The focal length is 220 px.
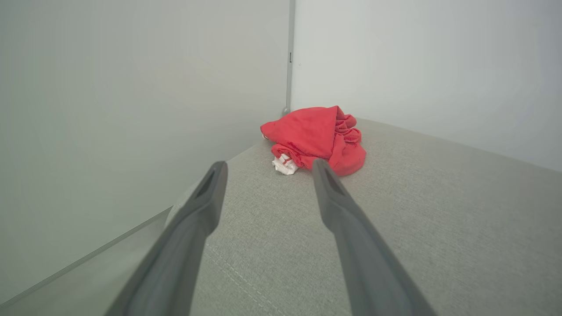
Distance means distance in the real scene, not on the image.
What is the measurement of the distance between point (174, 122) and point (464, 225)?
24.57 inches

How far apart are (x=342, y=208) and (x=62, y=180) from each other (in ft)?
1.918

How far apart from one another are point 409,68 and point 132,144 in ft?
2.585

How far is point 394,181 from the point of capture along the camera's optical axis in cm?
31.7

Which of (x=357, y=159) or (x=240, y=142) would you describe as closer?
(x=357, y=159)

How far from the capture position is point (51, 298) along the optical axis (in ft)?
1.532

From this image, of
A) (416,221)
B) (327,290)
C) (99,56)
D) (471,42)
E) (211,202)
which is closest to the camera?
(211,202)

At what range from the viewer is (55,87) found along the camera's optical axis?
36.5 cm

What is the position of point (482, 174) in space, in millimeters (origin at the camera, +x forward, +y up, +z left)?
(328, -38, -323)

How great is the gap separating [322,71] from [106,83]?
66.7 cm

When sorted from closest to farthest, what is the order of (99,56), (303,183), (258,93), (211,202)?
(211,202) → (303,183) → (99,56) → (258,93)

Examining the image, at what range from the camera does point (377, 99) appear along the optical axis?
72.8 cm

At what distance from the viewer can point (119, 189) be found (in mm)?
522

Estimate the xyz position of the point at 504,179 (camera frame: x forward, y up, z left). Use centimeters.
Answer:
(31.7, -4.6, -35.2)

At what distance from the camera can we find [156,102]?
52.0 centimetres

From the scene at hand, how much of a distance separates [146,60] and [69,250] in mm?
479

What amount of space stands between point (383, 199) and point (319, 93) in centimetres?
64.3

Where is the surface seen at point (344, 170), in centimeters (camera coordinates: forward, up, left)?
(31.8, -3.0, -9.6)

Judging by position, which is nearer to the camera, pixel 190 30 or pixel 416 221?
pixel 416 221

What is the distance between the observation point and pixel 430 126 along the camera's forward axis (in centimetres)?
65.6

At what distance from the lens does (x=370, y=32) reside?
25.93 inches

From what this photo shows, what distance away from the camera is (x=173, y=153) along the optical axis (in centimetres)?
60.6

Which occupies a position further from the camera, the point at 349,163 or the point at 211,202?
the point at 349,163
